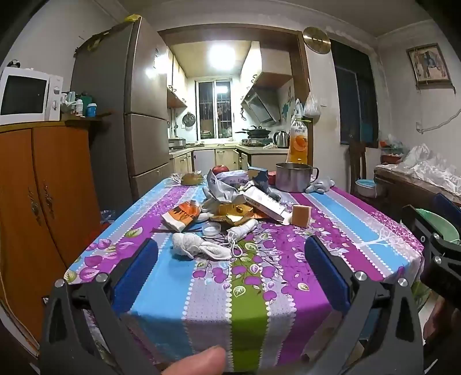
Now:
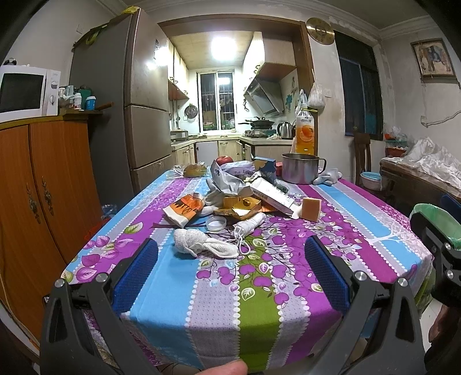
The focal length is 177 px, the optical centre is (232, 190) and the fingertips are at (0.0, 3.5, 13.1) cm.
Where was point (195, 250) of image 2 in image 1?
[192, 252]
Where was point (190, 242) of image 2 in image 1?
[187, 245]
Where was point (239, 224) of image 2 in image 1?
[232, 229]
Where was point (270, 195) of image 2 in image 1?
[263, 202]
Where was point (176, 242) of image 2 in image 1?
[174, 245]
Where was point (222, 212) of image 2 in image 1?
[217, 218]
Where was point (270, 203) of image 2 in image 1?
[262, 210]
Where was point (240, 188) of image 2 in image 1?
[234, 196]
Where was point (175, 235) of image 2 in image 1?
[174, 238]
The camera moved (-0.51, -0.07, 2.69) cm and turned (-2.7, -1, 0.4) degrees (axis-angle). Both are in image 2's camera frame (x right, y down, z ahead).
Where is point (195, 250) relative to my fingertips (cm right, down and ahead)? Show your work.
Same point in image 1: (192, 252)
Lens distortion: small
With the camera's turn undone = (192, 252) rotated by (2.7, 1, -0.4) degrees = (196, 243)
Disparity in y = 243 - 250 = -7 px, too small to triangulate
Estimated depth ≈ 25.6 cm
Right of the camera ≈ -5.6 cm
Down from the camera ≈ 9.2 cm
Offset = (right, down, depth) - fingertips = (-5.6, 9.2, 25.6) - (0.0, 3.5, 13.1) = (-5.6, 5.7, 12.5) cm
Between the fingers? no
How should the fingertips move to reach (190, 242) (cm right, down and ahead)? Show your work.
Same point in image 1: (187, 245)
Lens distortion: small
With the camera's turn undone = (187, 245) rotated by (2.7, 1, -0.4) degrees = (191, 236)
Disparity in y = 236 - 242 = -6 px, too small to triangulate
Estimated depth ≈ 25.0 cm
Right of the camera ≈ -6.2 cm
Down from the camera ≈ 7.8 cm
Offset = (right, down, depth) - fingertips = (-6.2, 7.8, 25.0) - (0.0, 3.5, 13.1) = (-6.2, 4.3, 11.9) cm
Between the fingers? no
